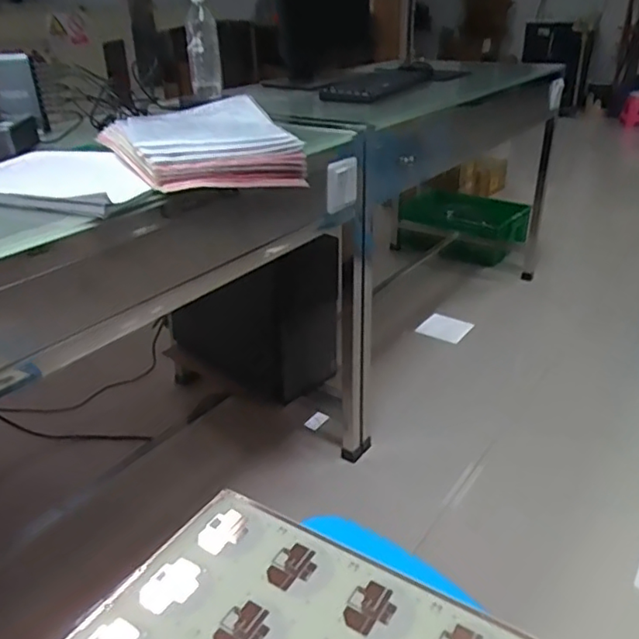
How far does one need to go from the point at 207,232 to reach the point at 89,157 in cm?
20.6

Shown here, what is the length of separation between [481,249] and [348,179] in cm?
128.8

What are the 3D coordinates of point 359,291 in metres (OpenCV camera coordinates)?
(0.082, -0.058, 1.223)

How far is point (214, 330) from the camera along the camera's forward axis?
160.9cm

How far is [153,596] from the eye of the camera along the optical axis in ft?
1.87

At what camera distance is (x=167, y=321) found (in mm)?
1520

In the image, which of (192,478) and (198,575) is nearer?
(198,575)

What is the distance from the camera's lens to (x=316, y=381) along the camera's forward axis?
4.560 feet

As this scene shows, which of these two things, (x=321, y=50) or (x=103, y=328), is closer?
(x=103, y=328)

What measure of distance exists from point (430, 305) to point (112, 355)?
3.935 ft

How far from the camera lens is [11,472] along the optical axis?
4.238ft

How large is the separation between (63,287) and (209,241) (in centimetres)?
24.8

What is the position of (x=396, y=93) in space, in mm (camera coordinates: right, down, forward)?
(176, -516, 1363)

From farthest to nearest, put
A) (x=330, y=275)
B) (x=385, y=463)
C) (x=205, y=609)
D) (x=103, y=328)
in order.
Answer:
1. (x=385, y=463)
2. (x=330, y=275)
3. (x=103, y=328)
4. (x=205, y=609)

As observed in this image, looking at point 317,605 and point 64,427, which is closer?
point 317,605

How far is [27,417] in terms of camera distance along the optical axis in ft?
4.73

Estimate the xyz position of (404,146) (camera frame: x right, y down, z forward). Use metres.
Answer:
(0.167, -0.341, 1.175)

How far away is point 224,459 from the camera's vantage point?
1343 mm

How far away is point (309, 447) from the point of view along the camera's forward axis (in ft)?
4.50

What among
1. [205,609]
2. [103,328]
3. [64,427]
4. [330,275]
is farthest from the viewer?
[64,427]

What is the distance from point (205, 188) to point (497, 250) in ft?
5.47

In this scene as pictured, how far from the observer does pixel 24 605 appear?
3.501 ft

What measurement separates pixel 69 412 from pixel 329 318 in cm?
71.5
